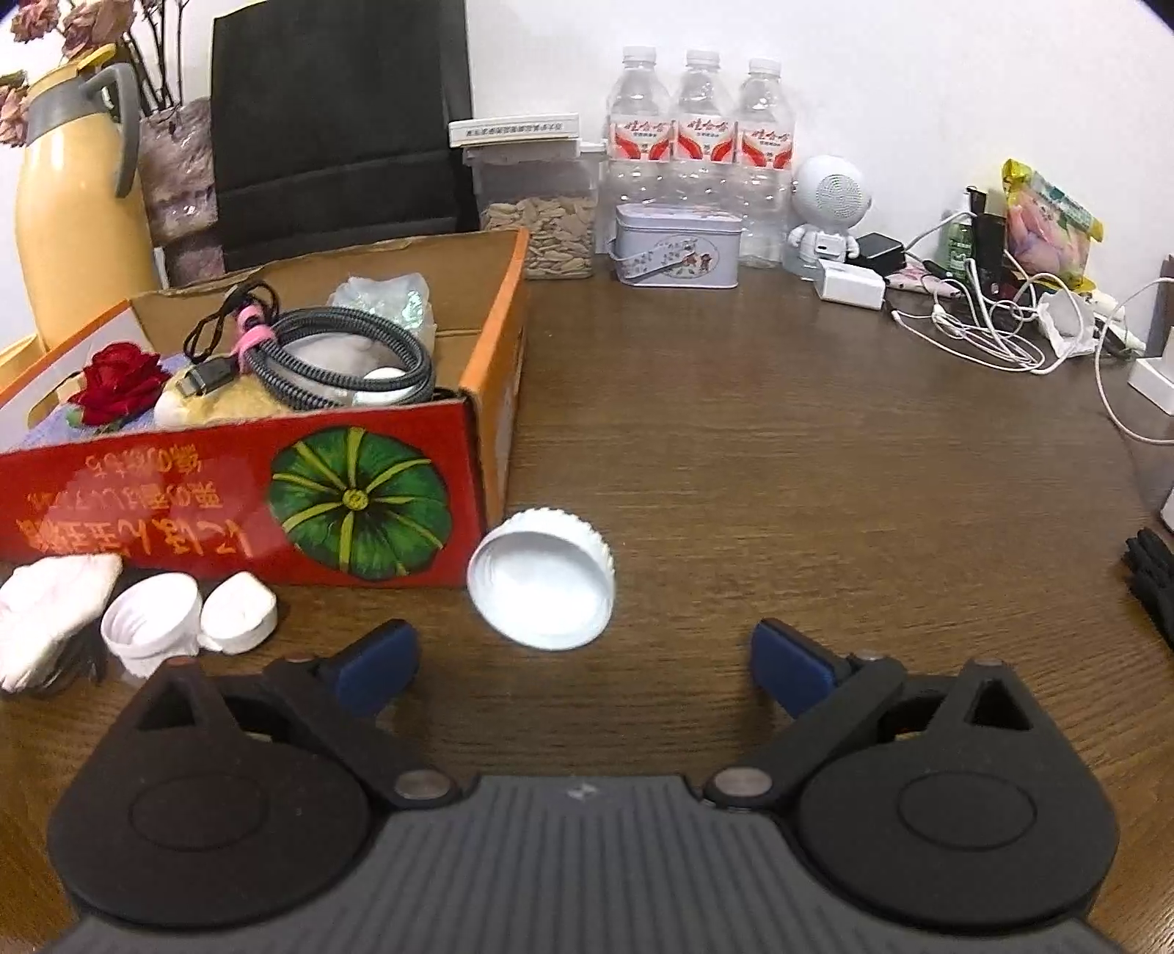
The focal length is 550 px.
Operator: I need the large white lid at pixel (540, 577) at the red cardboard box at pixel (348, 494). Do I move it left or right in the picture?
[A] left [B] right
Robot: A
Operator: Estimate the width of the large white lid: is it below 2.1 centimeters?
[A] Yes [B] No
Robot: B
